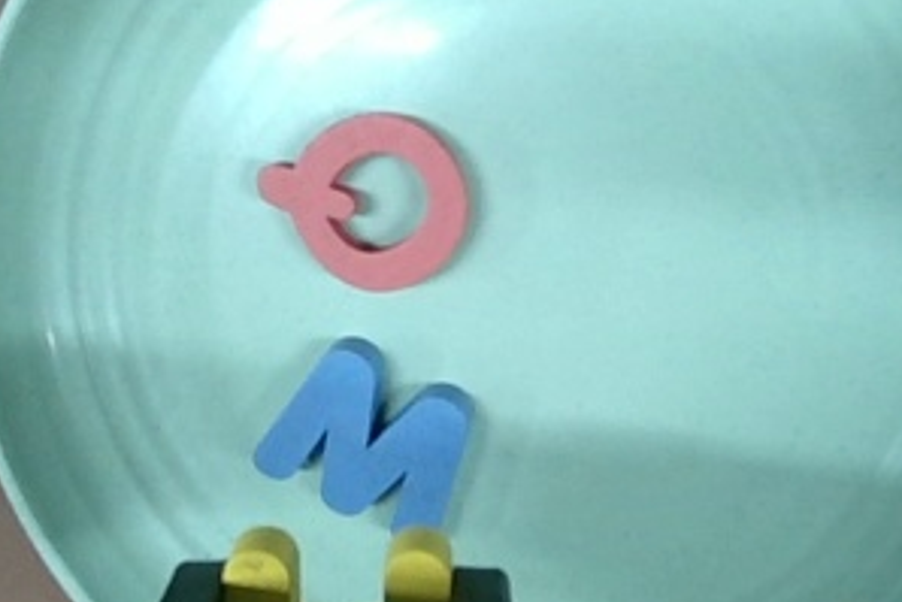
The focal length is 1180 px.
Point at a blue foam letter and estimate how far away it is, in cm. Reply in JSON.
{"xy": [325, 425], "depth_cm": 22.5}
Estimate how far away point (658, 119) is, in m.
0.211
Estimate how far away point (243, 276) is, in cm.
22.6
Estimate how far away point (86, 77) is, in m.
0.215
